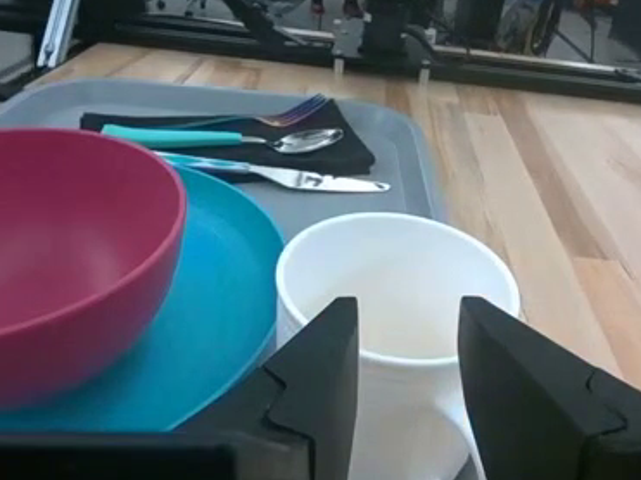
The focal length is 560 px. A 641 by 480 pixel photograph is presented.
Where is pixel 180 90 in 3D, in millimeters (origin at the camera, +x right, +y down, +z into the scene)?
(-133, -143, 538)

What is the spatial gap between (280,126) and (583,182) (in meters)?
0.28

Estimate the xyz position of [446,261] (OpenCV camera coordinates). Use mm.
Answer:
(53, 9, 233)

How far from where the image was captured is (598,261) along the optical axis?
39.2 cm

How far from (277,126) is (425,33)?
32.0 cm

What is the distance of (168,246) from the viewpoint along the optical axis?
8.69 inches

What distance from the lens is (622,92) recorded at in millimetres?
708

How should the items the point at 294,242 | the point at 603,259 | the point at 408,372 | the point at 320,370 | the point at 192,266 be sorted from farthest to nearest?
the point at 603,259
the point at 192,266
the point at 294,242
the point at 408,372
the point at 320,370

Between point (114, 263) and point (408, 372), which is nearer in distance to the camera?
point (408, 372)

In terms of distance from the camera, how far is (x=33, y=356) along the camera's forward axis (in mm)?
190

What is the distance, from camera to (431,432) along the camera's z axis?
190mm

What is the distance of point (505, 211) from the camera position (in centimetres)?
44.3

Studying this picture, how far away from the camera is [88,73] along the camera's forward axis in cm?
61.4

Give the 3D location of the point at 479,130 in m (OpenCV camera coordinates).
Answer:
(0.168, -0.116, 0.579)

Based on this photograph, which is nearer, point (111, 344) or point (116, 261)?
point (111, 344)

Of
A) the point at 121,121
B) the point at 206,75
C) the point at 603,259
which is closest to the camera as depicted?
the point at 603,259

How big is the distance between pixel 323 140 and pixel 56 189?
0.792 ft

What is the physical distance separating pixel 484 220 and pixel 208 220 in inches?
8.23

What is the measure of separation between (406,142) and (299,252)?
0.31 m

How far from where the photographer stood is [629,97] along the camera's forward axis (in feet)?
2.33

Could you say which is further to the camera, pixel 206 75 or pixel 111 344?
pixel 206 75

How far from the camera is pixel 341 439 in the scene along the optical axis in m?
0.08

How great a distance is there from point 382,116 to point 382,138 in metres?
0.03
